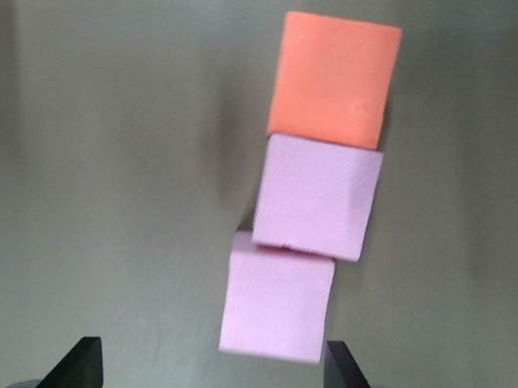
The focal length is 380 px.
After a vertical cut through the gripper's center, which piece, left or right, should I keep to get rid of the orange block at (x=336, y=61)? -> left
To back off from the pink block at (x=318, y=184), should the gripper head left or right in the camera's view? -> left
